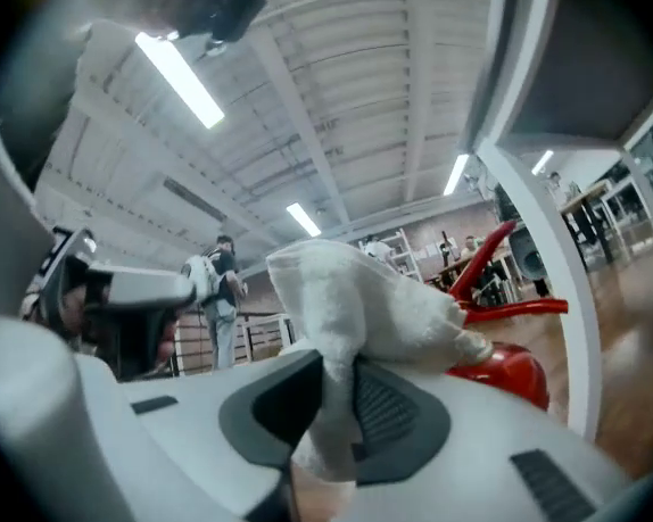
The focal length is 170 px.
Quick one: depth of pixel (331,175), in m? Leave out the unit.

2.585

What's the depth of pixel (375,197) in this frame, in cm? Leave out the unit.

376.6

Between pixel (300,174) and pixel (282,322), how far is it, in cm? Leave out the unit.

243.9

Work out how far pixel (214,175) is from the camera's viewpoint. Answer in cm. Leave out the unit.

238.0

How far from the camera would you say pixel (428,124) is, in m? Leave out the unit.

2.111

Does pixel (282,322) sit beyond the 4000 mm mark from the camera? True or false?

false

